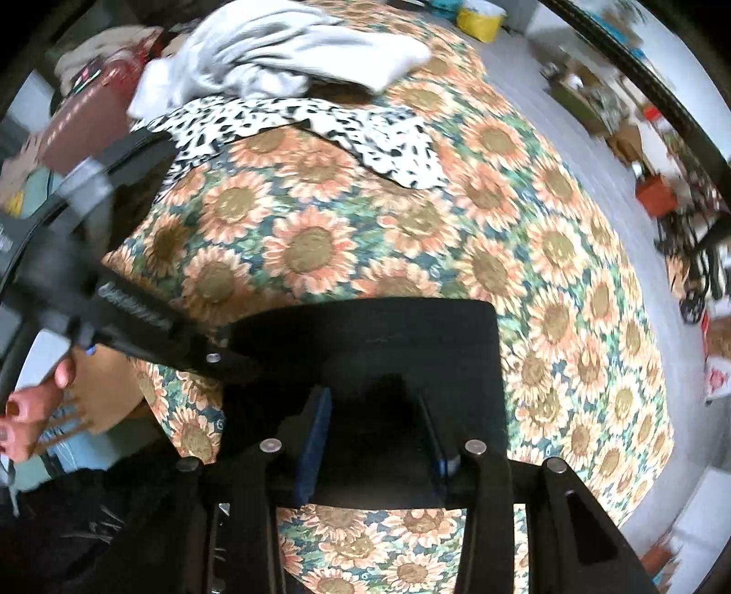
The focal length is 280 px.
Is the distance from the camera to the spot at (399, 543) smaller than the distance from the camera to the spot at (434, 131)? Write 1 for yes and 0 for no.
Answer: 1
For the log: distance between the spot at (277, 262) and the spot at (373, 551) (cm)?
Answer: Roughly 31.3 centimetres in a straight line.
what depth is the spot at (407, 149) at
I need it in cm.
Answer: Depth: 25.6 centimetres.
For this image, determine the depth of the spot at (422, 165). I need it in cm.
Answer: 25.6 centimetres from the camera.
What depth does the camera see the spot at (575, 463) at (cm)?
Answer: Roughly 23.6 centimetres from the viewpoint.
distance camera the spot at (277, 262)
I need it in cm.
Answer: 24.5 centimetres.
